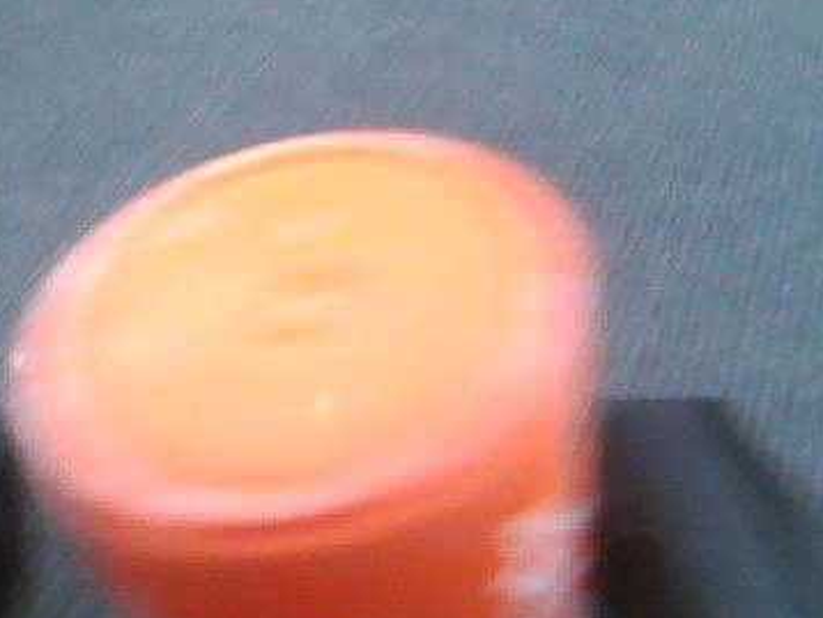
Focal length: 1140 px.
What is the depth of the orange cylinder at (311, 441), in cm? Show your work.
Actual size ≈ 5.1 cm
Edges: (17, 441), (594, 441)
Size in pixels = 594 - 17 = 577 px
Depth = focal length * actual size / size in pixels = 1140 * 5.1 / 577 = 10.1 cm
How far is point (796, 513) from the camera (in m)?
0.089
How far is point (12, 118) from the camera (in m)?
0.237
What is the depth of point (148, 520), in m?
0.091
